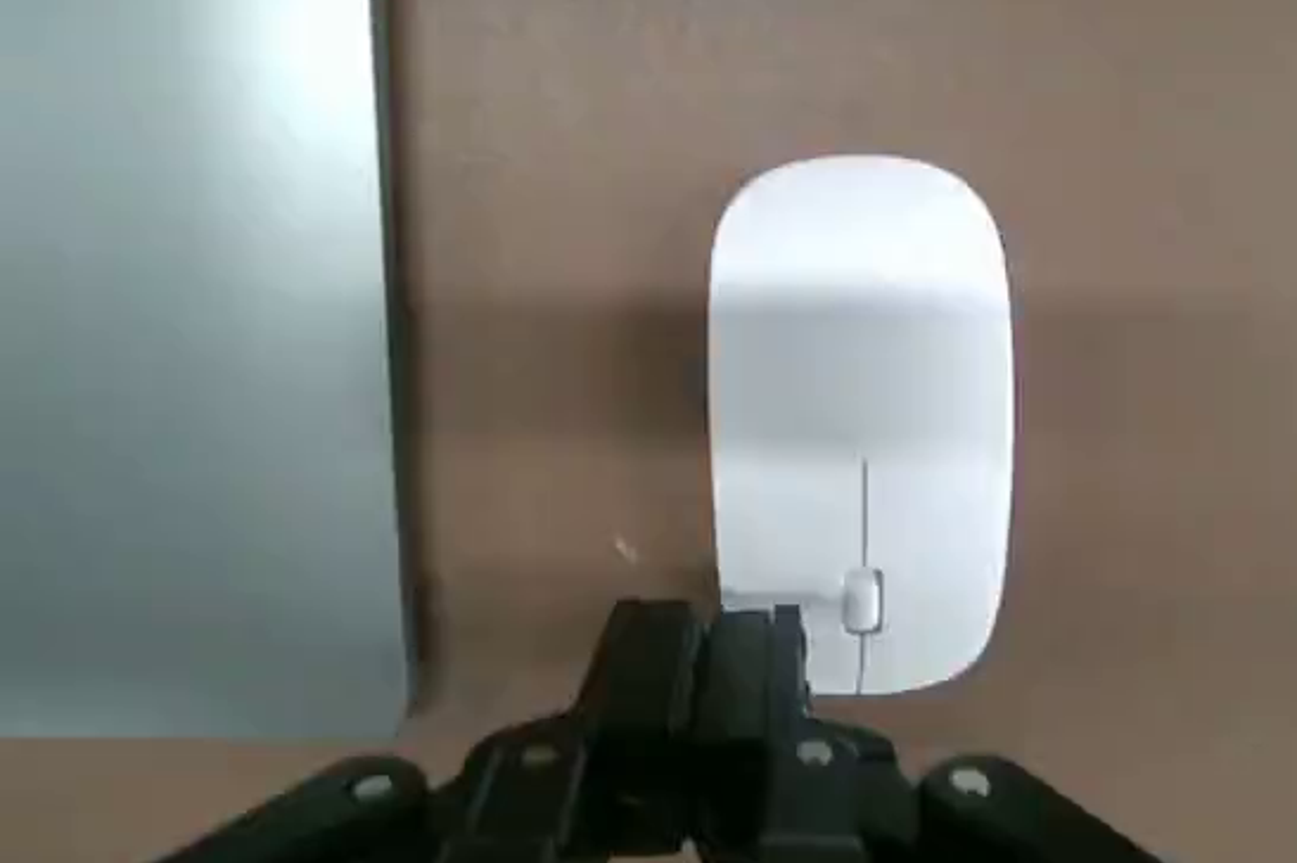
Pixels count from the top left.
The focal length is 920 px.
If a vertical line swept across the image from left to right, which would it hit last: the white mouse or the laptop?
the white mouse
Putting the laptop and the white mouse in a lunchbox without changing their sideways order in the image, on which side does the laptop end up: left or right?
left
